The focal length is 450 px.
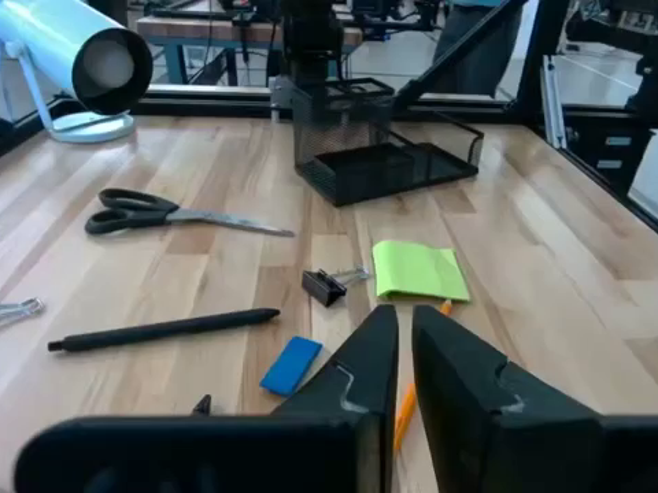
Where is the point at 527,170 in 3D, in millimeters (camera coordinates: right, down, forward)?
(261, -100, 562)

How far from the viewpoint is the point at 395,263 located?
0.373 m

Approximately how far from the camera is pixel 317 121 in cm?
51.2

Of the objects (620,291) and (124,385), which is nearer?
(124,385)

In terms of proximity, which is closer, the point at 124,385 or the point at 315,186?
the point at 124,385

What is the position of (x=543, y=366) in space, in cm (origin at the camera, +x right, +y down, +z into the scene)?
(14.5, 8.1, 28.5)

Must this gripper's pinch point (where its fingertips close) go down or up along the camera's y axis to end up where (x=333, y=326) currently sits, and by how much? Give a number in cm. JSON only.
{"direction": "down", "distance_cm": 3.7}

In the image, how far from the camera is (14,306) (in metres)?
0.331

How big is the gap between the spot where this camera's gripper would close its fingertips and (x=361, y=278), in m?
0.258

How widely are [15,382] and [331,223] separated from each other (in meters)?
0.267

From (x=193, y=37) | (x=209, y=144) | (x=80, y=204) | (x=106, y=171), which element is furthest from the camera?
(x=193, y=37)

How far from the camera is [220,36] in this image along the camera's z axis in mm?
1588

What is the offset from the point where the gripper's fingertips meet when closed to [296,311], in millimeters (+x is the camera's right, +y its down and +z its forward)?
(-44, 28, 224)

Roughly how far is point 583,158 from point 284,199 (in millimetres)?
563

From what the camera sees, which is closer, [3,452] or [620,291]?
[3,452]

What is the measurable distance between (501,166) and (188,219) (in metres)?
0.392

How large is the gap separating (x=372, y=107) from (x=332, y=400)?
1.656 feet

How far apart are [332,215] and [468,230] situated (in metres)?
0.137

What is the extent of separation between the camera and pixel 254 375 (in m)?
0.282

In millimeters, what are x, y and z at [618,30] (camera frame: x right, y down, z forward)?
(491, -367, 706)

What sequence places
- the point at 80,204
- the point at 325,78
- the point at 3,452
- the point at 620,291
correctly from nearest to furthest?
the point at 3,452 → the point at 620,291 → the point at 80,204 → the point at 325,78

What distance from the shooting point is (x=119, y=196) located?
1.503ft

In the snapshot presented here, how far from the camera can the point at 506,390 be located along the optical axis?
0.062 m

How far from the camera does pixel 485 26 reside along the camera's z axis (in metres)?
0.637

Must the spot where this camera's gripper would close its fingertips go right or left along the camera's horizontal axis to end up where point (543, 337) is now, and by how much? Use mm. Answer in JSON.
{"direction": "right", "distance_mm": 135}

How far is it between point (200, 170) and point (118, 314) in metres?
0.251

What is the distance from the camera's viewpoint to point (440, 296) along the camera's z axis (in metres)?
0.341
